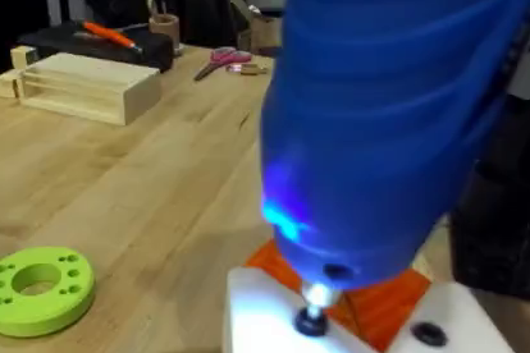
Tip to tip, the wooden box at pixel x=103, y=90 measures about 0.21 metres.
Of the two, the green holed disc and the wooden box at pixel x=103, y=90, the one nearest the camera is the green holed disc.
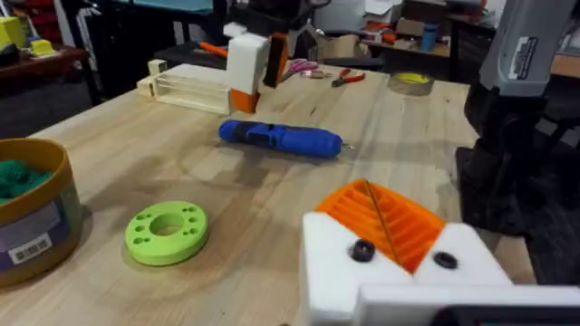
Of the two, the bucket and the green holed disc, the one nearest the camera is the bucket.
